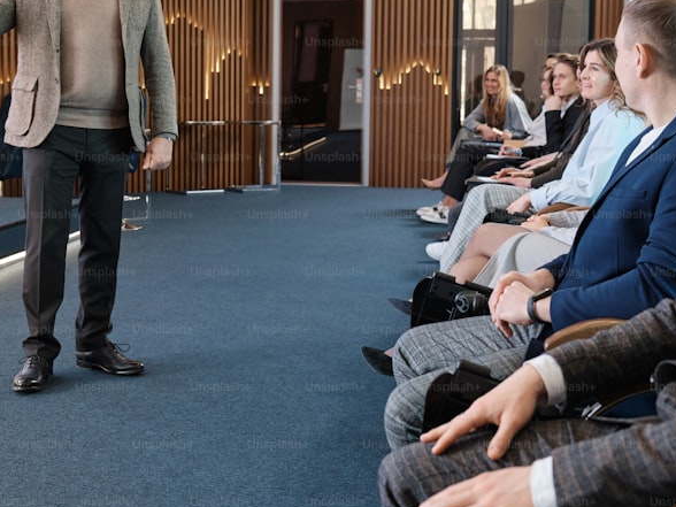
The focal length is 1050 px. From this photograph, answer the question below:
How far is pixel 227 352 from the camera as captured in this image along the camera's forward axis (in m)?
4.37

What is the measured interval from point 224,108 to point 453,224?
16.8 feet

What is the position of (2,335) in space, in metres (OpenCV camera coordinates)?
(-1.46, 0.36, 4.60)

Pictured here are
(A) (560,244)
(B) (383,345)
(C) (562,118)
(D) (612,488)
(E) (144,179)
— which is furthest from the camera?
(E) (144,179)

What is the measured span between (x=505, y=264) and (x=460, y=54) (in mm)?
8734

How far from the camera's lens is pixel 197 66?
11.3 metres

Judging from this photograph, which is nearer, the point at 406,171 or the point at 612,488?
the point at 612,488

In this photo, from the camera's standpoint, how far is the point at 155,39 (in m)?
3.94

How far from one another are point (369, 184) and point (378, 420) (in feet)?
29.5

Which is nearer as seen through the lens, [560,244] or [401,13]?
[560,244]

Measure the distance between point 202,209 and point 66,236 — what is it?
590 cm

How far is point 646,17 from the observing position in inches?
87.6

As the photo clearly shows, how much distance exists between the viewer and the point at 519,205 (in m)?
4.88

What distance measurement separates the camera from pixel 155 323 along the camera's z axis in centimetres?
492

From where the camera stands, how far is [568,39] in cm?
1202

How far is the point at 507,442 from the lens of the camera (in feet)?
4.90

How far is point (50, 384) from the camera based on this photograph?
3.81 m

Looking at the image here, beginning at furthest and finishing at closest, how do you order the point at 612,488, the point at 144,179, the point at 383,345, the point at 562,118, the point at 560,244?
the point at 144,179, the point at 562,118, the point at 383,345, the point at 560,244, the point at 612,488

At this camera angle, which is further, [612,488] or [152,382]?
[152,382]

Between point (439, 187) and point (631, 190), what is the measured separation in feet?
22.4

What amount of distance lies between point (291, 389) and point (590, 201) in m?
1.51

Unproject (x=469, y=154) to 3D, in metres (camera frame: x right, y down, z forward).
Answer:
(1.03, -0.77, 8.19)

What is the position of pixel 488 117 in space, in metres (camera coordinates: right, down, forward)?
(1.34, -1.21, 9.36)
